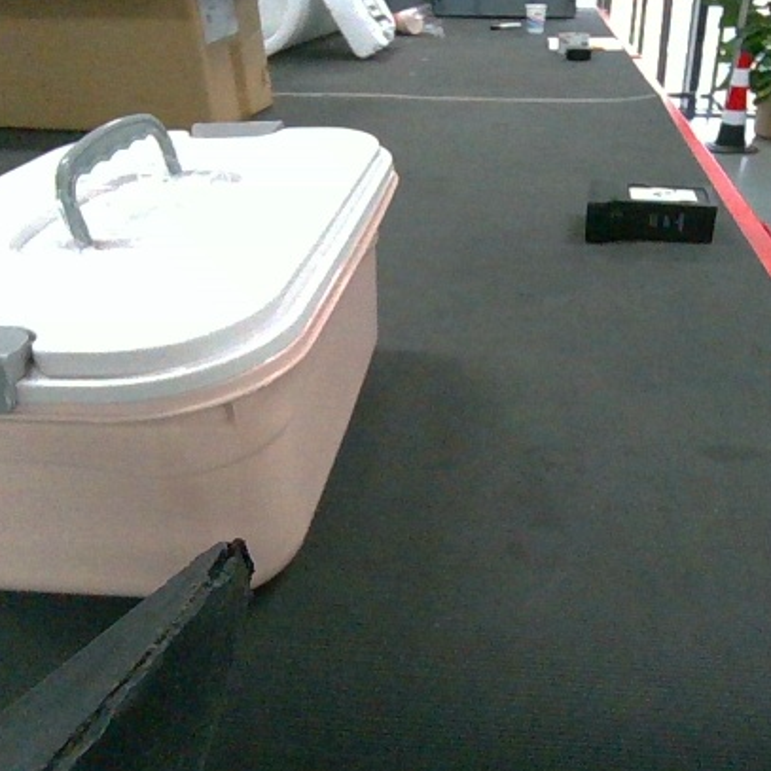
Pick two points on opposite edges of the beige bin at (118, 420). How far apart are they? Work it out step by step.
True span: about 24.8 cm
Opposite edges: (109, 594), (135, 117)
Span in pixels = sqrt((135 - 109)^2 + (594 - 117)^2) = 478 px
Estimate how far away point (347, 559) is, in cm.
40.8
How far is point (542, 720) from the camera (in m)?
0.339
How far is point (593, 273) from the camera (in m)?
0.750
